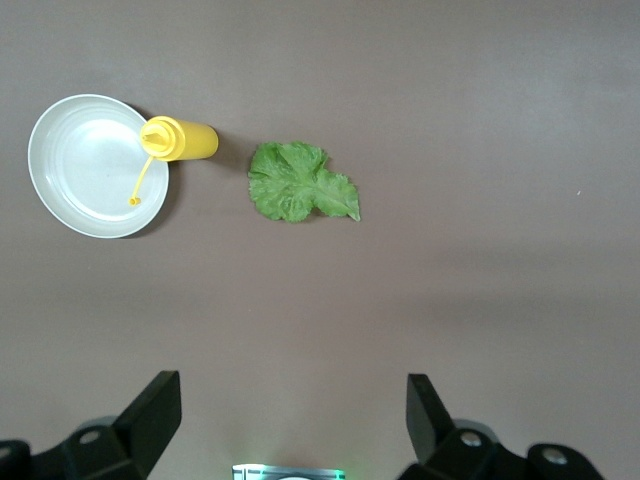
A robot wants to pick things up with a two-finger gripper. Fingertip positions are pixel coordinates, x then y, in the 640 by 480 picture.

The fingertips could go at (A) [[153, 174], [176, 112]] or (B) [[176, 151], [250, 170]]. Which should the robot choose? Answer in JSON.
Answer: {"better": "A", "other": "finger_hits_object"}

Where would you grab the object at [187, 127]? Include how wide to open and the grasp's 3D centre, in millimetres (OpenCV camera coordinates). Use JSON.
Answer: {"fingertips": [[146, 111], [187, 165]], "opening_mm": 70, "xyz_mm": [-169, -112, 420]}

